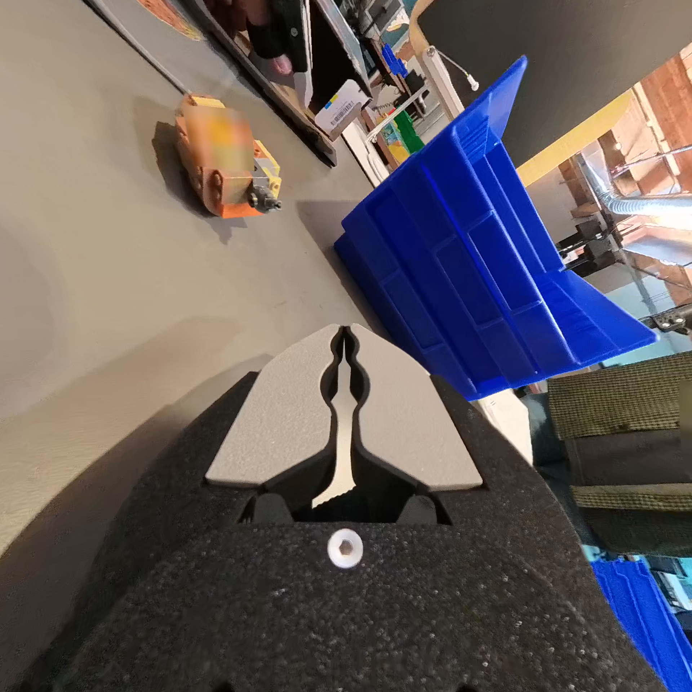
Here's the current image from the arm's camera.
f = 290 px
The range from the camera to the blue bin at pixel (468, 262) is 22.3 cm.
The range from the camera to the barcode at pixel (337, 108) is 39.2 cm.
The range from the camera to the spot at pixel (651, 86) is 363.2 cm.
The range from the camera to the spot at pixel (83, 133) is 13.4 cm.
